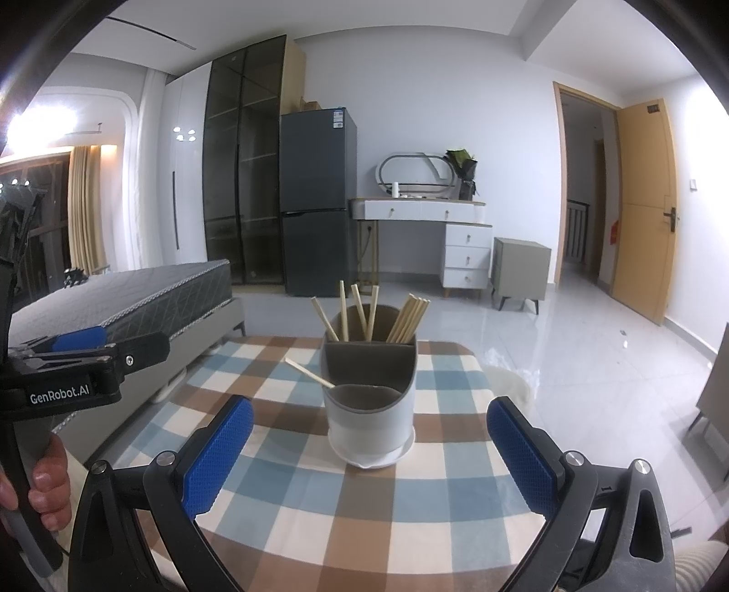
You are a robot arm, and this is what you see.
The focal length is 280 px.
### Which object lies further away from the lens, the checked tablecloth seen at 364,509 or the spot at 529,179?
The spot at 529,179 is the more distant one.

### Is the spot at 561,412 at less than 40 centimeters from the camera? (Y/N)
N

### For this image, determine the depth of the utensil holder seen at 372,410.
Roughly 27.1 centimeters.

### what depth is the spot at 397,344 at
I'd estimate 31.4 centimeters.

